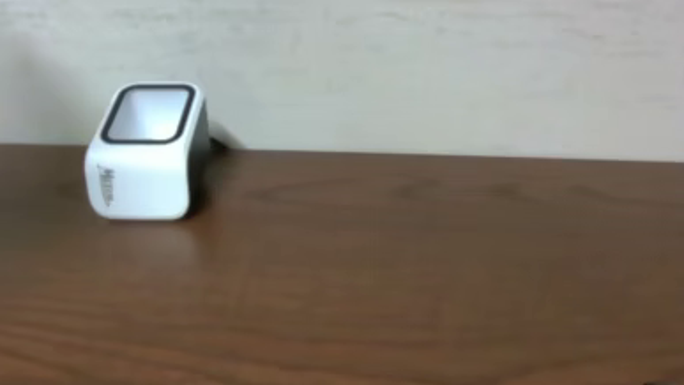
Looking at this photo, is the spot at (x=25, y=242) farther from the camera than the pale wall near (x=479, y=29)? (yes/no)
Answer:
no
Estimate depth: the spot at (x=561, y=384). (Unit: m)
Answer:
Along the camera's viewing axis, the spot at (x=561, y=384) is 0.320 metres out.
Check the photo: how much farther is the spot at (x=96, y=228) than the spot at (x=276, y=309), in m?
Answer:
The range offset of the spot at (x=96, y=228) beyond the spot at (x=276, y=309) is 0.099 metres.
